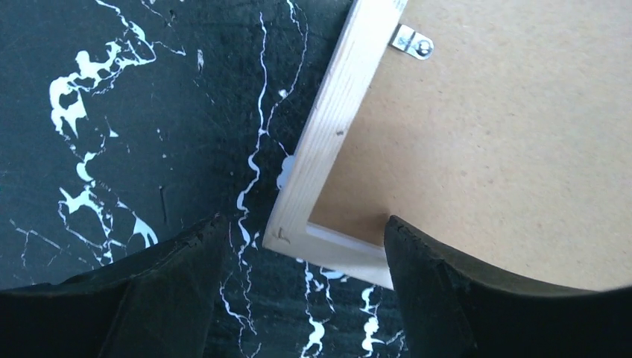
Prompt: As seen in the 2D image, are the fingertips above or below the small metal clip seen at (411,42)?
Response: below

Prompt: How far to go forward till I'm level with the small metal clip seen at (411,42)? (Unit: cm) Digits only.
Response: 3.6

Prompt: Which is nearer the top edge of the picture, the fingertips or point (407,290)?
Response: the fingertips

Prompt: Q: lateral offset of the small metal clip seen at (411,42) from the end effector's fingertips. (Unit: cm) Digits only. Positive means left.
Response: -4.1

